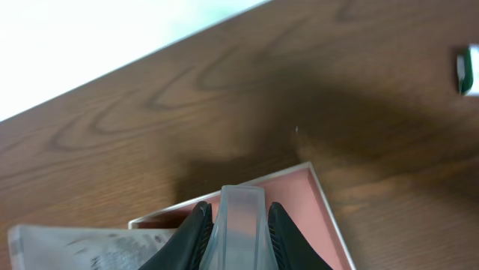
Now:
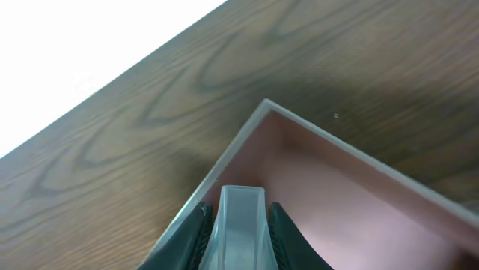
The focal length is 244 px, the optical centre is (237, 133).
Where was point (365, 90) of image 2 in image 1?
[321, 113]
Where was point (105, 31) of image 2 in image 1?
[131, 26]
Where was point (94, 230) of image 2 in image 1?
[100, 183]
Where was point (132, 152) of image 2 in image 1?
[138, 128]
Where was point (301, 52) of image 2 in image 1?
[283, 74]
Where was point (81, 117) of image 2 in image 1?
[98, 90]
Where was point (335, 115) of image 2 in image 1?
[296, 128]
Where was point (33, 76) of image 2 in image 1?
[66, 52]
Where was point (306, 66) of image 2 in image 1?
[284, 86]
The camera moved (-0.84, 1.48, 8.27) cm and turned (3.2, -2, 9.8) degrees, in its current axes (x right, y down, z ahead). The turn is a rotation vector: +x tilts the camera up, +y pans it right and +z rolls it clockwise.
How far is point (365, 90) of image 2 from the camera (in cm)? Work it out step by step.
Match in image 1: (321, 113)
Lens distortion: small
With the camera's turn undone = (321, 113) rotated by (-3.2, 2, -9.8) degrees = (327, 112)
Disparity in x = 327 - 365 = -38 px
Pixels from centre = 327 - 237 = 90 px
Depth = (focal length * move right - pixels from centre * move ahead) / disparity = (244 * (-0.84) - 90 * 8.27) / (-38) = (-204.96 - 744.3) / (-38) = -949.26 / (-38) = 25.0 cm
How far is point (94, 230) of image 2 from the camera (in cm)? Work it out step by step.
Match in image 1: (100, 183)
Lens distortion: small
With the camera's turn undone = (100, 183) rotated by (-3.2, 2, -9.8) degrees = (120, 218)
Disparity in x = 120 - 94 = 26 px
Pixels from centre = 120 - 237 = -117 px
Depth = (focal length * move right - pixels from centre * move ahead) / disparity = (244 * (-0.84) - (-117) * 8.27) / 26 = (-204.96 - (-967.59)) / 26 = 762.63 / 26 = 29.3 cm
